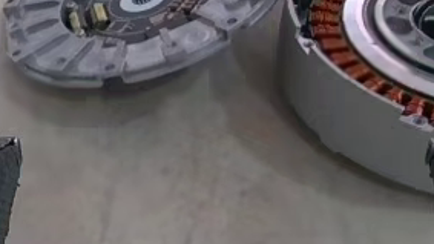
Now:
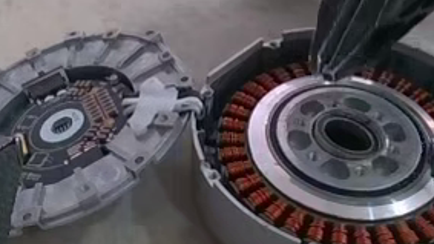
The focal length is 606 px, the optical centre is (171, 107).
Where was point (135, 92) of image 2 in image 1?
out of view
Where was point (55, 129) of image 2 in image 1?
[136, 1]
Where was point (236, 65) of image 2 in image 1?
out of view
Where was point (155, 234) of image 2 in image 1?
[235, 111]
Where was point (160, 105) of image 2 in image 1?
out of view
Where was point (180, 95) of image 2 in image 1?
out of view
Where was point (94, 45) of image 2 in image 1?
out of view
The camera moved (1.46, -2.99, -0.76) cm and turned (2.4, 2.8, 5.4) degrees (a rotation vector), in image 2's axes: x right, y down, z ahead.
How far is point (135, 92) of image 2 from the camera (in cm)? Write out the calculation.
Match in image 1: out of view, so can't triangulate
Depth by eye ≈ 18.9 cm
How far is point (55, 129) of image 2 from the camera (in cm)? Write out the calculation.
Match in image 1: (136, 1)
Lens distortion: small
Without the rotation = (136, 1) rotated by (-2.4, -2.8, -5.4) degrees = (98, 32)
Shift in y = 32 − 129 = -97 px
Pixels from centre = 32 − 107 = -75 px
Depth = (focal length × move down − pixels from centre × move ahead) / shift = (606 × (-2.99) − (-75) × (-0.76)) / (-97) = (-1811.94 − 57) / (-97) = -1868.94 / (-97) = 19.3 cm
